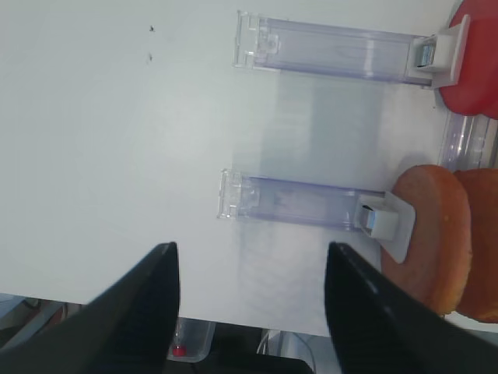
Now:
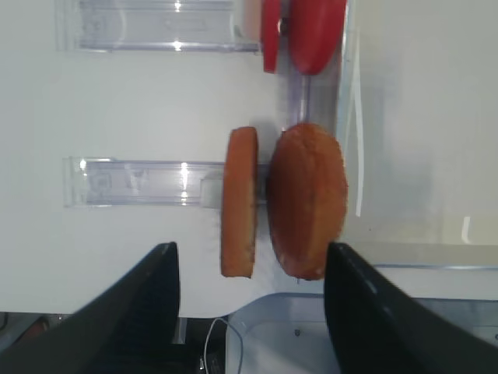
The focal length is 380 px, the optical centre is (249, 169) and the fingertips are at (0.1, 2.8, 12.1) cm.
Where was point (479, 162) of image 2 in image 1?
out of view
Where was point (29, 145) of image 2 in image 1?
[188, 153]
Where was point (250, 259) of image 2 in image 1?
[455, 303]
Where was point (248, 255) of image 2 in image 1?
[456, 298]
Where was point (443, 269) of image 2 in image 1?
out of view
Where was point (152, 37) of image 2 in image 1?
[323, 62]
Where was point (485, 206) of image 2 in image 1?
out of view
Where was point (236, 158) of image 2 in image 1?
[451, 203]
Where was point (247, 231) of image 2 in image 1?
[462, 277]
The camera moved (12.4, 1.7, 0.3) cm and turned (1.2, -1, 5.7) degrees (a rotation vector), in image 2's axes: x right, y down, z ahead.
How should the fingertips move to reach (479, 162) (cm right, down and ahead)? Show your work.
In image 1: out of view, so can't triangulate
Depth by eye ≈ 28.6 cm
Right of the camera ≈ 17.1 cm
Down from the camera ≈ -0.5 cm
Offset = (right, down, depth) - fingertips = (17.1, -0.5, 28.6) - (0.1, 2.8, 12.1) = (17.0, -3.3, 16.5) cm
Between the fingers? no
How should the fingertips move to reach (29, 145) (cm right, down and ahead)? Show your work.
In image 1: (188, 153)
Lens distortion: small
Corrected for the turn = (188, 153) rotated by (-1.2, 1, -5.7) degrees = (194, 167)
Parallax in x = 194 - 29 = 165 px
Pixels from centre = 194 - 249 = -55 px
Depth = (focal length * move right - pixels from centre * move ahead) / parallax = (380 * 12.4 - (-55) * 0.3) / 165 = (4712 - (-16.5)) / 165 = 4728.5 / 165 = 28.7 cm
Right of the camera ≈ -16.4 cm
Down from the camera ≈ -1.8 cm
Offset = (right, down, depth) - fingertips = (-16.4, -1.8, 28.7) - (0.1, 2.8, 12.1) = (-16.5, -4.6, 16.6) cm
Between the fingers? no
